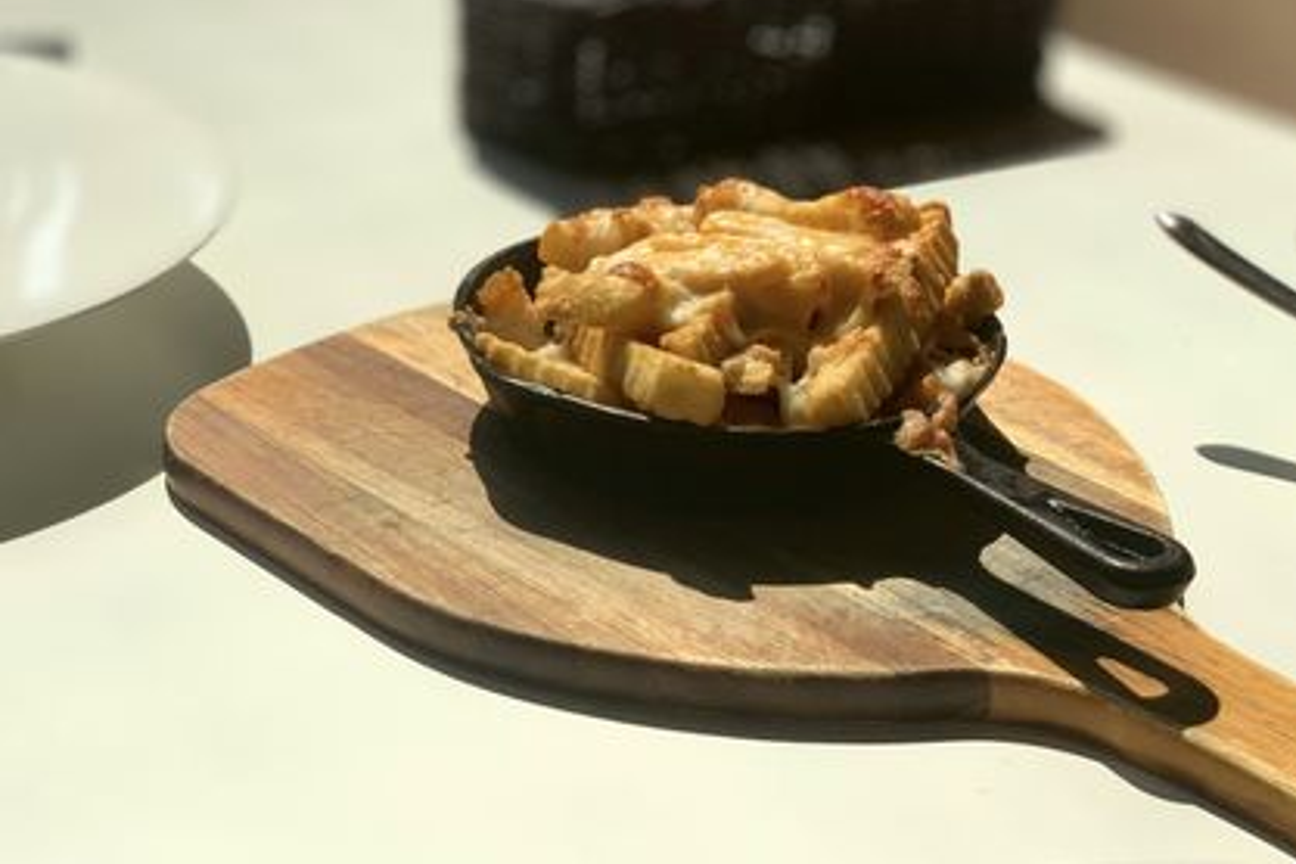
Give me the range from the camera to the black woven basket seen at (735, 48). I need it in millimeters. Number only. 1471
